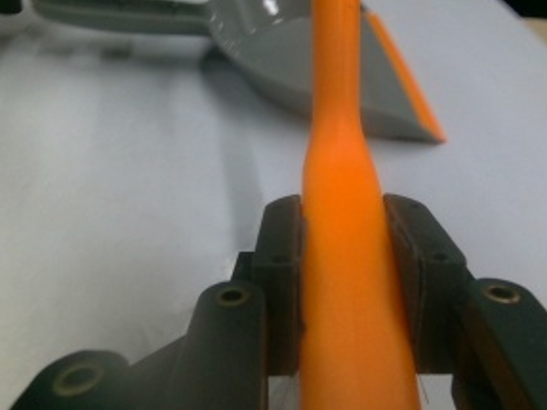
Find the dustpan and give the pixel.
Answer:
(303, 42)

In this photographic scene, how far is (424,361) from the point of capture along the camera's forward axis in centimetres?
7.5

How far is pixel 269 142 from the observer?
0.247 m

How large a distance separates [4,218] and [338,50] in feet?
0.577

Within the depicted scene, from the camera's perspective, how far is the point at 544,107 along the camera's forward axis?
0.295 m

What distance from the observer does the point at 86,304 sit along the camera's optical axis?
172 mm

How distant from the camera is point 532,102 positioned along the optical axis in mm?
300

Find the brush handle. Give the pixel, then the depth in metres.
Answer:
[345,292], 0.079 metres

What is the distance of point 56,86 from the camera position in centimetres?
27.0

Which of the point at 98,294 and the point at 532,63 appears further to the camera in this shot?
the point at 532,63

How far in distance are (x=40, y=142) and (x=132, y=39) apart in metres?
0.123

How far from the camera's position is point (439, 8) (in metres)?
0.405

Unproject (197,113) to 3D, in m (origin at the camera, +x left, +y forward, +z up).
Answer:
(0.046, 0.261, 0.057)

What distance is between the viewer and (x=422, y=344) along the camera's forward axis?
0.074m

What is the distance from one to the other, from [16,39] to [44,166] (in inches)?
5.61

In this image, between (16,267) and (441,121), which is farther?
(441,121)

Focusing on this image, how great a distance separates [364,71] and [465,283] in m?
0.259

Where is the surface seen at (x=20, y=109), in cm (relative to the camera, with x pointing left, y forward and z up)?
(14.7, 25.2, 5.6)

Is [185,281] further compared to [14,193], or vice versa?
[14,193]
